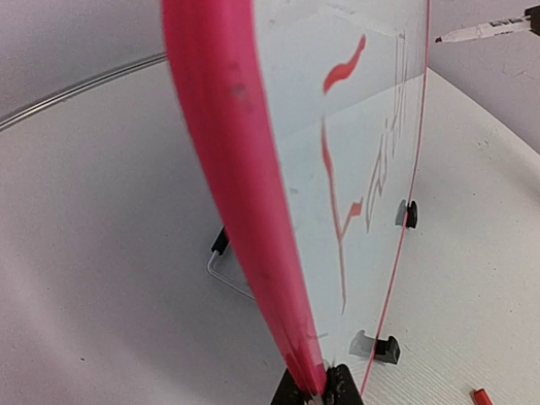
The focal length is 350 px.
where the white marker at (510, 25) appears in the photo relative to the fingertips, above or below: above
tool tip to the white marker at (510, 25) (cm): 23.8
